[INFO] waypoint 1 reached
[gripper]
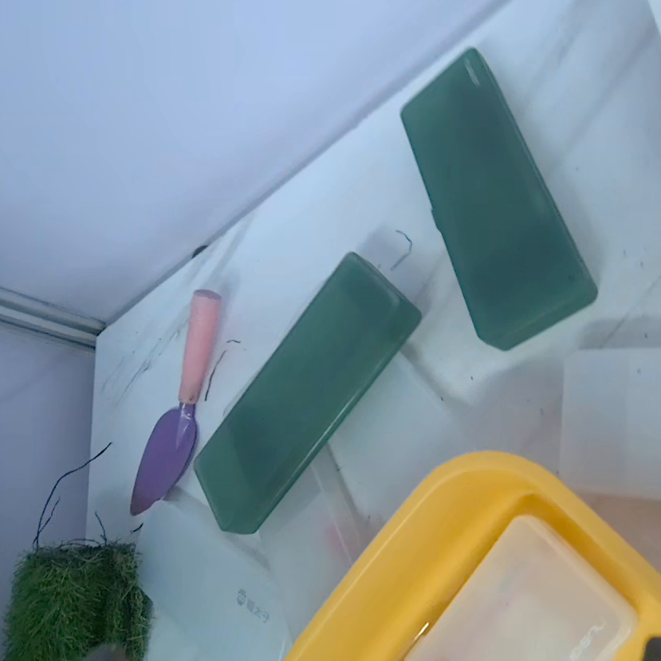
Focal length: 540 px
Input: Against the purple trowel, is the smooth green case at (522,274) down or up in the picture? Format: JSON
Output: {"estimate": "up"}
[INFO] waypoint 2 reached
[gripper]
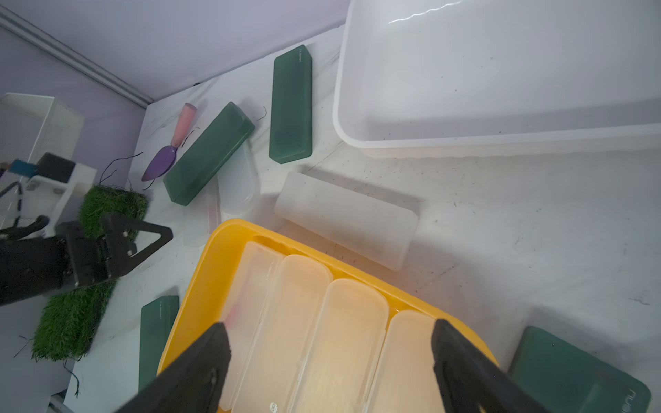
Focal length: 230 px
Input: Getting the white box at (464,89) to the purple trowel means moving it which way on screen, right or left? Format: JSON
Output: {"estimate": "left"}
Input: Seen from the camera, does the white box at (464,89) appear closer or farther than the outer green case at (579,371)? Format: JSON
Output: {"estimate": "farther"}
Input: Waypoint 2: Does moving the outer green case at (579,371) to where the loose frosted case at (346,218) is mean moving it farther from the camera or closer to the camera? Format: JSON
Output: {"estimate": "farther"}
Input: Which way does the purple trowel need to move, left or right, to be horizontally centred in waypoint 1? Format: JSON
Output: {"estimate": "right"}
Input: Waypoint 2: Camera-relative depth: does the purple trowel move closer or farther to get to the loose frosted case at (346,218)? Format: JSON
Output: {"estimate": "closer"}
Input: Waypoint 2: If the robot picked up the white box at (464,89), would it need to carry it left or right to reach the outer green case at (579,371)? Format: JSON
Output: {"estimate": "right"}
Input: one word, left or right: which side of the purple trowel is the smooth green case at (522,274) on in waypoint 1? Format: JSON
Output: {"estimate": "right"}
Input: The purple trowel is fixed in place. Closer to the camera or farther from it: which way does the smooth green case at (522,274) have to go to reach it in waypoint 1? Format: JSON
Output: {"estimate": "farther"}
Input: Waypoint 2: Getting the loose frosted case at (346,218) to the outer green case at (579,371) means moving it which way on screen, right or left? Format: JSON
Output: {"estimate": "right"}
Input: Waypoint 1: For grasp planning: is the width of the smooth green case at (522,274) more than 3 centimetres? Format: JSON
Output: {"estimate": true}
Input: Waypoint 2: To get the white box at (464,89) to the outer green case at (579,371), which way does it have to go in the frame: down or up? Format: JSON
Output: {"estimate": "down"}
